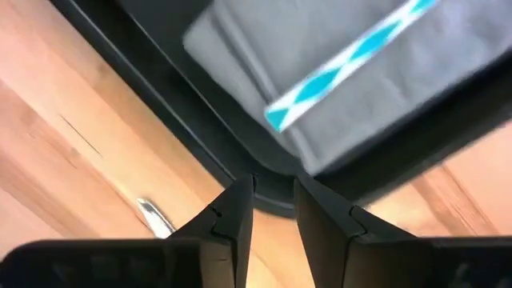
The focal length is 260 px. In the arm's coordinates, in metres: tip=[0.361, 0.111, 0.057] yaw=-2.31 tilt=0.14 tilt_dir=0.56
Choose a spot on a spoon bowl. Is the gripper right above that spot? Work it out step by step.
Spoon bowl: pixel (152, 215)
Going straight down, the gripper lands at: (284, 145)
Offset right in the image ≈ -0.100 m
Offset up in the image ≈ -0.063 m
Image right, in the arm's axes = (cos(yaw), sin(yaw)) = (cos(-2.31), sin(-2.31)) = (-0.674, -0.739)
Image up, in the arm's axes = (-sin(yaw), cos(yaw)) = (0.739, -0.674)
Move = offset right × image right + offset up × image up = -0.100 × (-0.674, -0.739) + (-0.063) × (0.739, -0.674) = (0.021, 0.116) m
New position = tip + move = (0.361, 0.111) + (0.021, 0.116) = (0.382, 0.227) m
Length of the move = √(0.021² + 0.116²) = 0.118 m
Lined up (within 0.02 m)? 0.118 ≥ 0.02, so no
